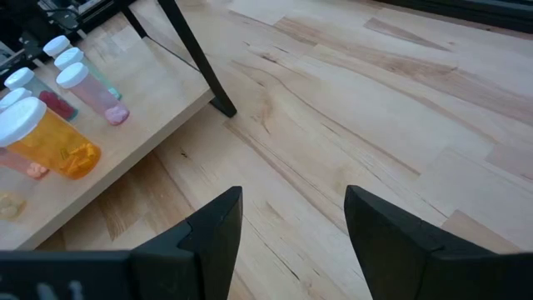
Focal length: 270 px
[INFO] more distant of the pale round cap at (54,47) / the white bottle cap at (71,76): the pale round cap
